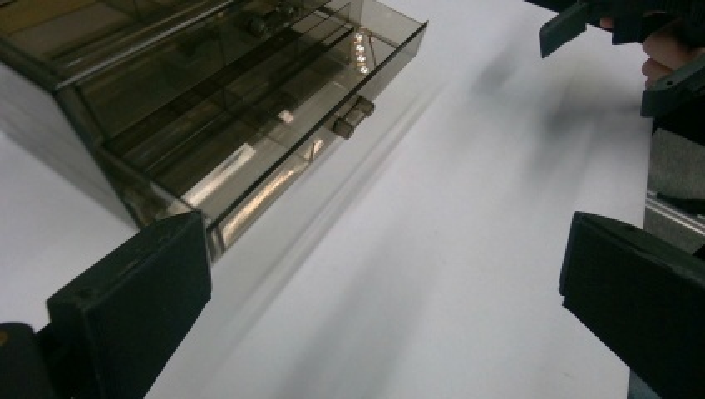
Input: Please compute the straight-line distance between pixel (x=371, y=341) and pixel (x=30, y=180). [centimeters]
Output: 23.2cm
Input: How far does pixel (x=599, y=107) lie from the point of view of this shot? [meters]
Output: 0.351m
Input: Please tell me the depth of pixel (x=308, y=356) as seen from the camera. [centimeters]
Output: 19.0cm
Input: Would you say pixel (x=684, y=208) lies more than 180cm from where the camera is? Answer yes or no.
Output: no
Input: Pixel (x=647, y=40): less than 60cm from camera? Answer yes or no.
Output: yes
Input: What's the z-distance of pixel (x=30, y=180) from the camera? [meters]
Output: 0.224m
